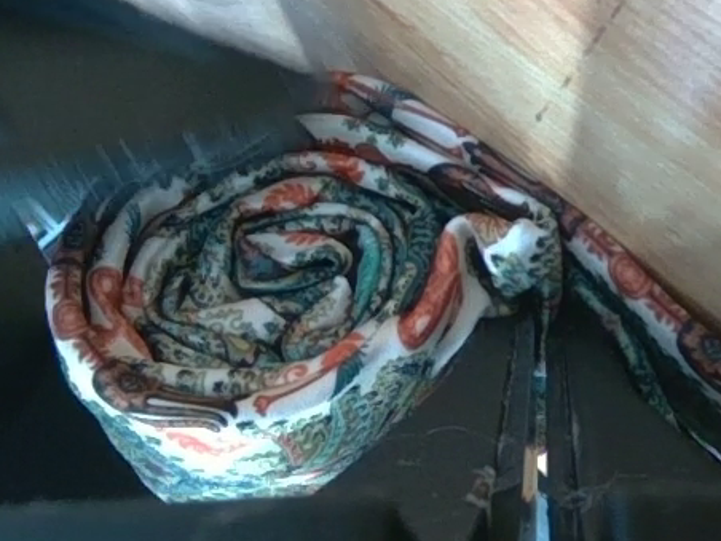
the point at 137,131 z distance from camera = 123 millimeters
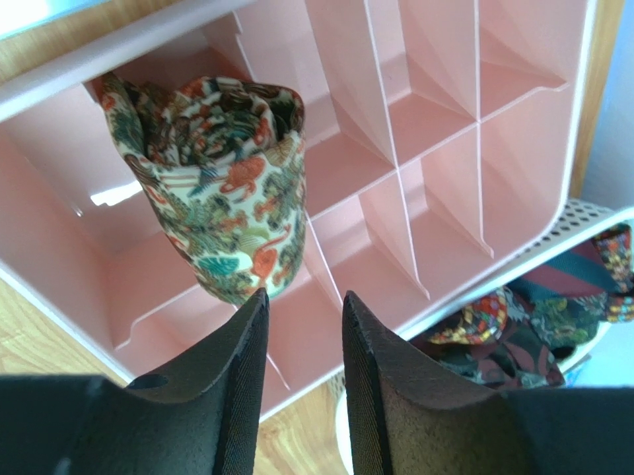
the point at 509,165 z distance from camera = 342 millimeters
